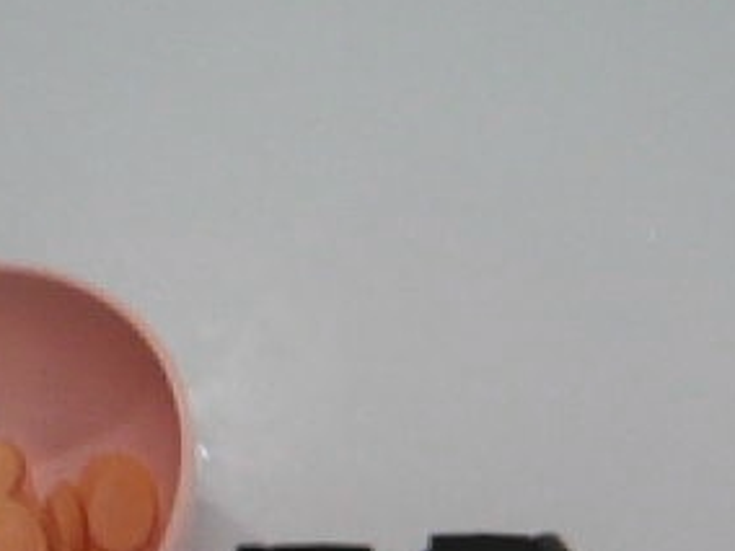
* **distance camera to the ham at (11, 536) (cm):** 32.4
* **distance camera to the spot at pixel (265, 438) (cm):** 34.8
* **distance camera to the spot at pixel (197, 291) (cm):** 38.5
* **distance camera to the spot at pixel (653, 314) (cm):** 36.1
